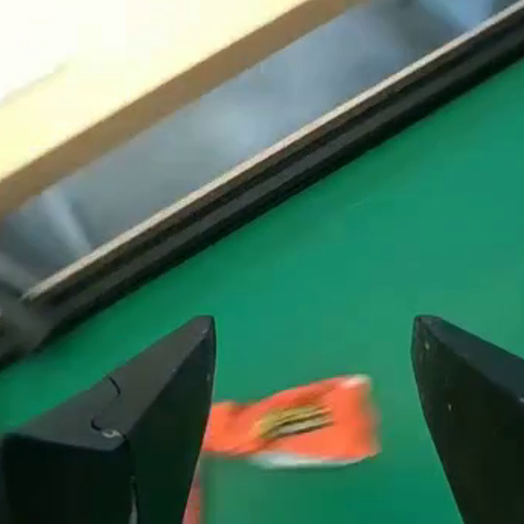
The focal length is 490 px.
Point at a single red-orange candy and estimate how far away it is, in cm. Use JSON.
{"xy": [294, 422], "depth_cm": 23.2}
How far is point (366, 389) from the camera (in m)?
0.231
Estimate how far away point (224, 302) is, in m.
0.264
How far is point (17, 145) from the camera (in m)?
0.295
